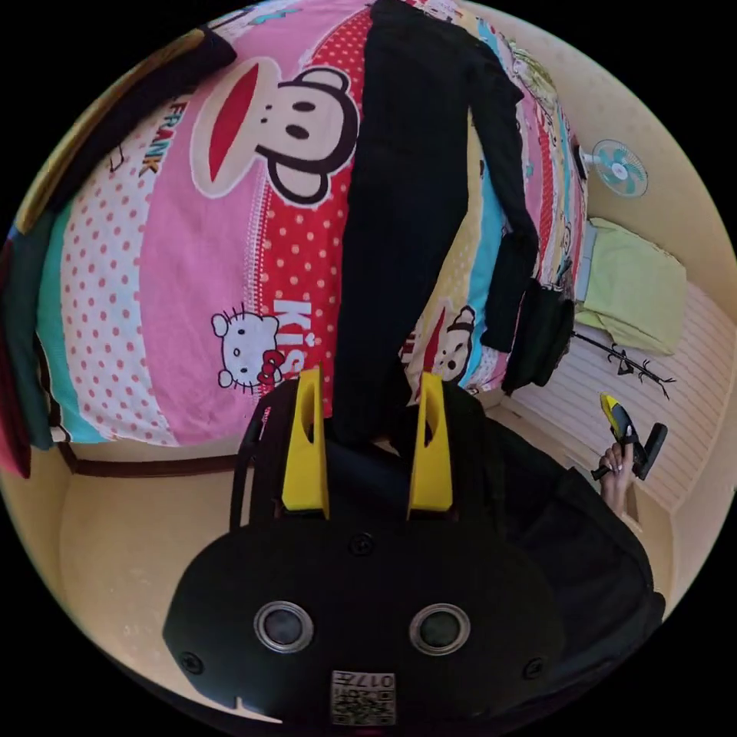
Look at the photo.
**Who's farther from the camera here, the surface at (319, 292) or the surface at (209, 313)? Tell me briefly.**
The surface at (319, 292).

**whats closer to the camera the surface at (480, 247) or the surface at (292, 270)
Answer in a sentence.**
Pretty sure it's the surface at (292, 270).

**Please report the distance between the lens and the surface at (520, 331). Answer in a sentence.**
I'd say 18.8 inches.

